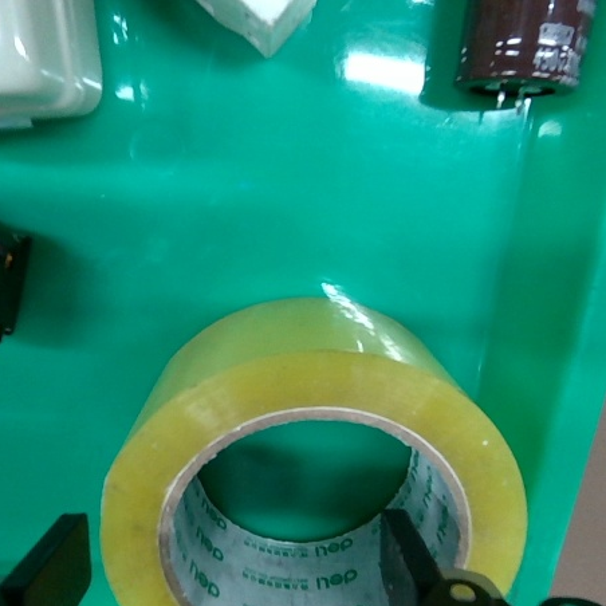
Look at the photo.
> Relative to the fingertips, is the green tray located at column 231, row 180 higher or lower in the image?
higher
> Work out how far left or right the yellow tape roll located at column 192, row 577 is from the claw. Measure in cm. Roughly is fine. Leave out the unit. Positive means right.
-1
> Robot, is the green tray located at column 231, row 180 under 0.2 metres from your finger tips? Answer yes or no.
yes
